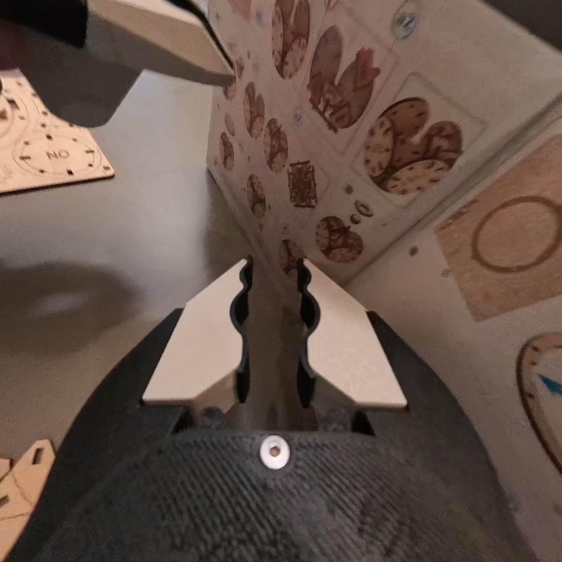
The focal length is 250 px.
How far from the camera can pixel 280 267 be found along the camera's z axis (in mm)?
184

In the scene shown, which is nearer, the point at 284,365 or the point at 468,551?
the point at 468,551

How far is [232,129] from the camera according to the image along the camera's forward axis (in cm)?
17.5

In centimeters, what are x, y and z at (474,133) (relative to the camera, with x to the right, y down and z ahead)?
(5.7, -4.4, 7.4)

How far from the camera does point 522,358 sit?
0.072m

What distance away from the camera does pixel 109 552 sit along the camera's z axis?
0.123 feet

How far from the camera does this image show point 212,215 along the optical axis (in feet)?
0.710

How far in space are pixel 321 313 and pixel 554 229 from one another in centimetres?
6.7

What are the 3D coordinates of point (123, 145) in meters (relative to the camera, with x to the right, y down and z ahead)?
(-0.141, -0.122, 0.218)

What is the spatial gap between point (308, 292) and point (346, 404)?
48 mm

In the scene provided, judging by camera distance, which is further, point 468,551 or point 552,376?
point 552,376

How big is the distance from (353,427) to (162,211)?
0.202m

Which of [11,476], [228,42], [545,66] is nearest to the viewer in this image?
[545,66]

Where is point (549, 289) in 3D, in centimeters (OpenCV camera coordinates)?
(7.1, 0.2, 6.7)

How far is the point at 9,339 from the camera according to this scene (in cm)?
12.6

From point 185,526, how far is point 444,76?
12.4 cm

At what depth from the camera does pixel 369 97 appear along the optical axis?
0.092 m

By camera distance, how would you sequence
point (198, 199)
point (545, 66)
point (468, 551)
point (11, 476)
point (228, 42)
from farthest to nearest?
point (198, 199) > point (228, 42) > point (11, 476) > point (545, 66) > point (468, 551)

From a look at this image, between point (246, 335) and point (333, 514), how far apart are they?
0.450ft

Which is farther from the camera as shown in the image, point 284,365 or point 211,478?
point 284,365

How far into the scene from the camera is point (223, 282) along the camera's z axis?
0.355 ft

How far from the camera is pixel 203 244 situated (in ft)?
0.652

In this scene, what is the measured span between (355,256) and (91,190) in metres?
0.200
